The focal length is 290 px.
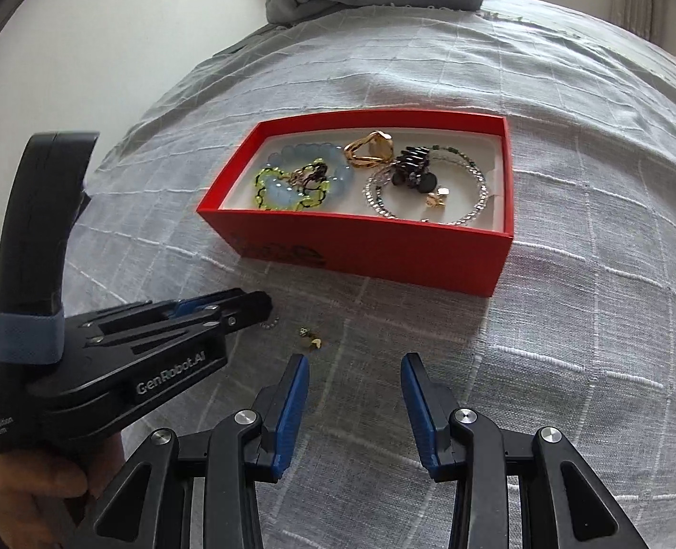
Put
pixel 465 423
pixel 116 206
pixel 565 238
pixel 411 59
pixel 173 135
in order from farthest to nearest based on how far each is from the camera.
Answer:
pixel 173 135 → pixel 116 206 → pixel 411 59 → pixel 565 238 → pixel 465 423

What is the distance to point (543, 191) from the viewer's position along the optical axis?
0.551 ft

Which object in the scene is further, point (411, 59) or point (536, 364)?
point (411, 59)

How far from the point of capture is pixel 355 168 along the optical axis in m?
0.165

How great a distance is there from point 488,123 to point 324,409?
0.619ft

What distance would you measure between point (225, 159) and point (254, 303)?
0.208m

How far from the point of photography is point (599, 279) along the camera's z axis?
12.7 centimetres

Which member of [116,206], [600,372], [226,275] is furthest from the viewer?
[116,206]

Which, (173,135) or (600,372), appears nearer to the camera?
(600,372)

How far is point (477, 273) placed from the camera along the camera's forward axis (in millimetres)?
129

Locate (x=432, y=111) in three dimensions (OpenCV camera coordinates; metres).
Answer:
(0.056, -0.100, 0.152)

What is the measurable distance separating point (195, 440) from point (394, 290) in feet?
0.418

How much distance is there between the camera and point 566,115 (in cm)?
17.4

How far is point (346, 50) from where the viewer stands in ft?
1.233

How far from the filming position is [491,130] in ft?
0.467

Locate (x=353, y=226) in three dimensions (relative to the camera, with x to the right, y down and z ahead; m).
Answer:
(0.007, -0.021, 0.130)

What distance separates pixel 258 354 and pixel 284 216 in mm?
87

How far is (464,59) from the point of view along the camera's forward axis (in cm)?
28.0

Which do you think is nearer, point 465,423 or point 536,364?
point 465,423

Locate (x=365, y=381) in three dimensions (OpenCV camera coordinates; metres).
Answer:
(0.014, 0.056, 0.146)

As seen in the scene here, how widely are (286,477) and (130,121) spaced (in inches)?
58.64

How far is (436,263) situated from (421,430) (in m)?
0.081

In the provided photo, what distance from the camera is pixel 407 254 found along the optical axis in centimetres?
13.7
